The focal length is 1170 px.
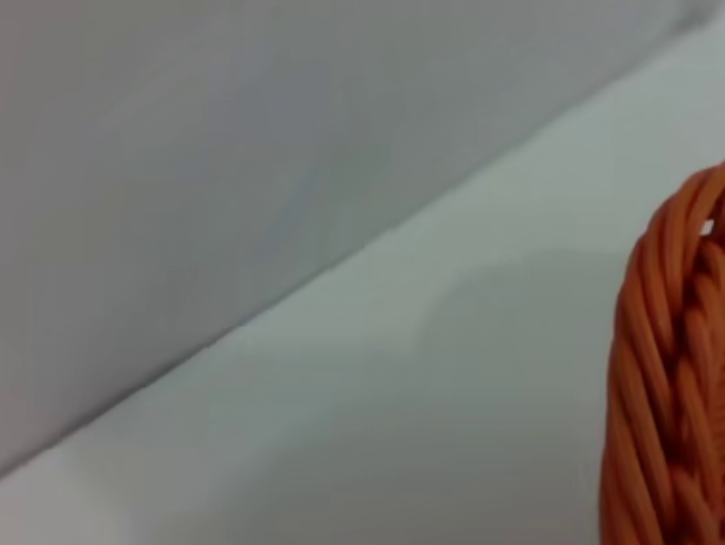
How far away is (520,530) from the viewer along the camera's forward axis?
11.99 inches

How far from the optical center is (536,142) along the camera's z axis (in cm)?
35.1

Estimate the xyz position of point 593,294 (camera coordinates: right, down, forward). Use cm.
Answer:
(6.5, 0.6, 33.2)

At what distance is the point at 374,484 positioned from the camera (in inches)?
12.35

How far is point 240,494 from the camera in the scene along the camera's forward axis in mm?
314

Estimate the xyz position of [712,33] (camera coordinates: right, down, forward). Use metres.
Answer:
(0.107, -0.074, 0.364)

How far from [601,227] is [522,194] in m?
0.02

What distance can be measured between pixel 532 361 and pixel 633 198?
59mm

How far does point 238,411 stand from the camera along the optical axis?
1.055 ft

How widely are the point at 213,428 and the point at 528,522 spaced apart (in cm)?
8.7

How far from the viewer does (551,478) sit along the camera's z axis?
1.016 ft

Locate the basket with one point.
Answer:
[676, 405]

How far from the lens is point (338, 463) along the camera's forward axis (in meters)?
0.32

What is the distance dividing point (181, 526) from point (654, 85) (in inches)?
7.51

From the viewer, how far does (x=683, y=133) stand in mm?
352
